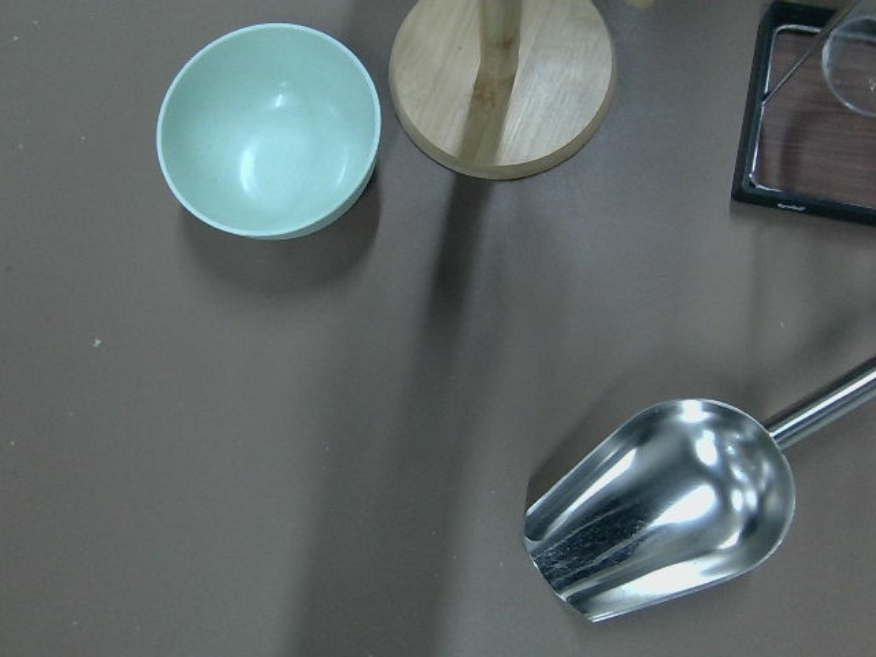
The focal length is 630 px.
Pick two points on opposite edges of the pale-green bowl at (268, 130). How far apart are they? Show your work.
Actual size: about 13.1 cm
Edges: (159, 116), (377, 144)
Size in pixels = sqrt((377 - 159)^2 + (144 - 116)^2) = 220 px
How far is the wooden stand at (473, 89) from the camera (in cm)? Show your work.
Actual size: about 14.3 cm
Edges: (392, 89), (612, 89)
Size in pixels = 612 - 392 = 220 px
Depth = focal length * actual size / size in pixels = 630 * 14.3 / 220 = 41.0 cm
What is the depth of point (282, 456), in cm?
39.6
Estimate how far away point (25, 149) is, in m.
0.444
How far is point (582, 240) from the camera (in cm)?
40.4
